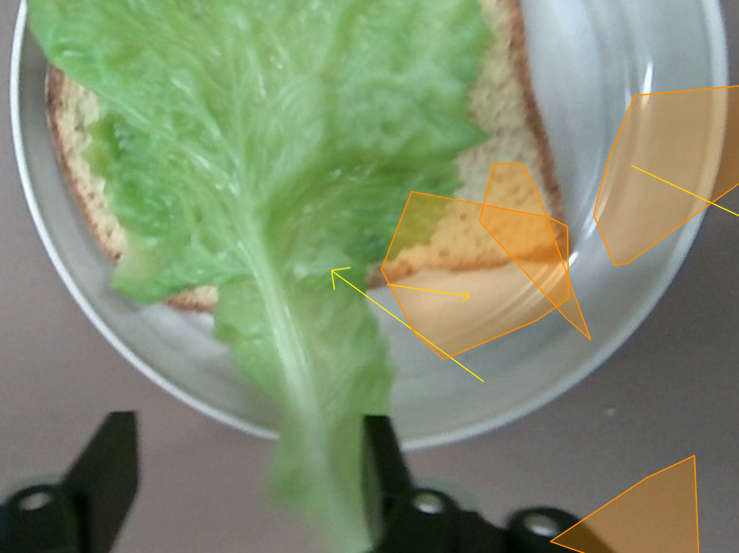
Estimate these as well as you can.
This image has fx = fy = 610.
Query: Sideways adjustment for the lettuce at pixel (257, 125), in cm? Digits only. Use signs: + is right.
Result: 0.2
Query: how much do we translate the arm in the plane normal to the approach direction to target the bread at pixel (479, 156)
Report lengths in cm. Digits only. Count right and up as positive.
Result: (6.3, 7.7)
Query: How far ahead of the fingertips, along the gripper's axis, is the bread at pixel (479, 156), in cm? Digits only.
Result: 1.5
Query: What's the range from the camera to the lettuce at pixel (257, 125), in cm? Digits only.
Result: 15.1
